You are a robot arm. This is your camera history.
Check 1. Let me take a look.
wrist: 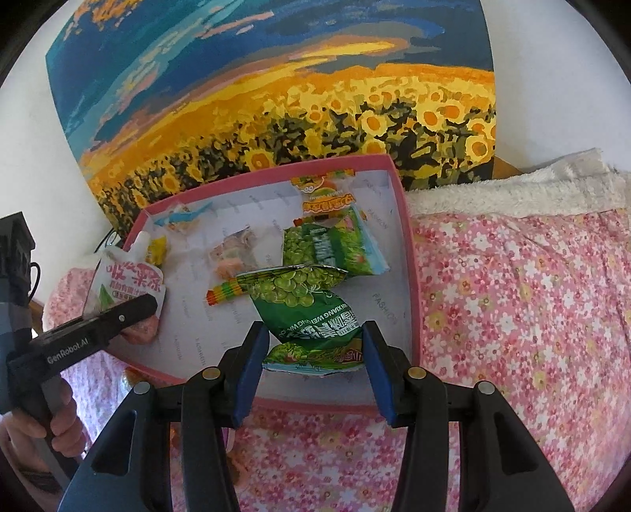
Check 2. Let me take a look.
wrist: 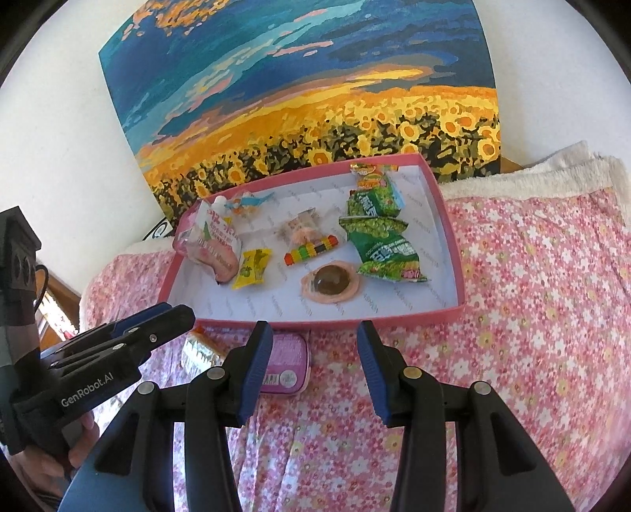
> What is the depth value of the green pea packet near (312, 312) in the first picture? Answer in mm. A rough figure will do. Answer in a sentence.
Its depth is about 115 millimeters.
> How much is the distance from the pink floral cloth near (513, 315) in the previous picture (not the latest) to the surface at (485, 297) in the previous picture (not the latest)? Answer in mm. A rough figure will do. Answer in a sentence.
My estimate is 24 millimeters.
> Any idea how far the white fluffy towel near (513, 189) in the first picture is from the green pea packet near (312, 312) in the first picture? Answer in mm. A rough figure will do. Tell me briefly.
About 204 millimeters.
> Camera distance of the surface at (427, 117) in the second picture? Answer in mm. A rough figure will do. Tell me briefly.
About 200 millimeters from the camera.
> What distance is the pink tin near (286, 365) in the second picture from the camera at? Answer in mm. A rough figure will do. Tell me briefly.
Depth: 158 millimeters.
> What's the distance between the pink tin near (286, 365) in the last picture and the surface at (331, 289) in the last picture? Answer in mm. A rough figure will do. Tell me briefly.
Close to 70 millimeters.
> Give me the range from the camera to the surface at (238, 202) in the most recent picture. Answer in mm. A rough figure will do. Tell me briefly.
271 millimeters or so.
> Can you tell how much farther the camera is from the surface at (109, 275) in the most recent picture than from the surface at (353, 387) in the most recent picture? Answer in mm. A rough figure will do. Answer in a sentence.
Depth difference is 154 millimeters.
